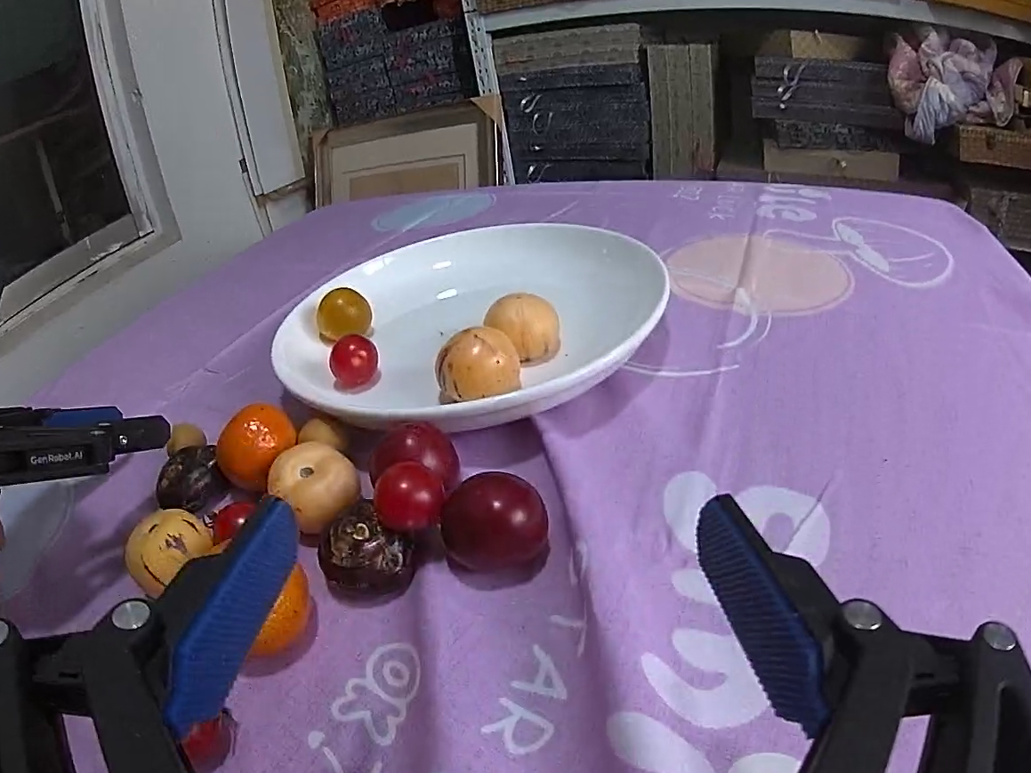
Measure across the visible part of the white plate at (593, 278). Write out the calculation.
True size ~ 23.5 cm
Edge pixels: (278, 378), (669, 280)
Apparent size = sqrt((669 - 278)**2 + (378 - 280)**2) = 403 px
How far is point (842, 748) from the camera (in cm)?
4.2
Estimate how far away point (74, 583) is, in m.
0.214
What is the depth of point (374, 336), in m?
0.382
